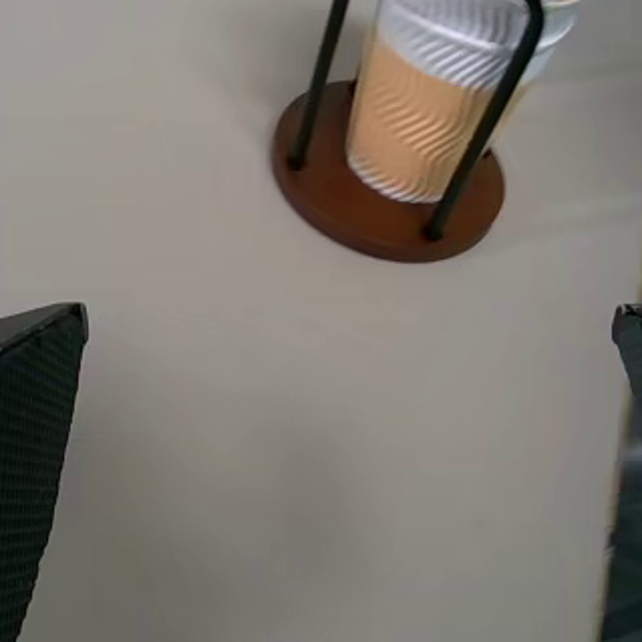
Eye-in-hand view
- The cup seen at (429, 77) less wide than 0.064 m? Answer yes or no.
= Yes.
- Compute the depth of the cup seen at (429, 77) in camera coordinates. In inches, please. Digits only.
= 11.2
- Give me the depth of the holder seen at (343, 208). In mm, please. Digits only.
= 328
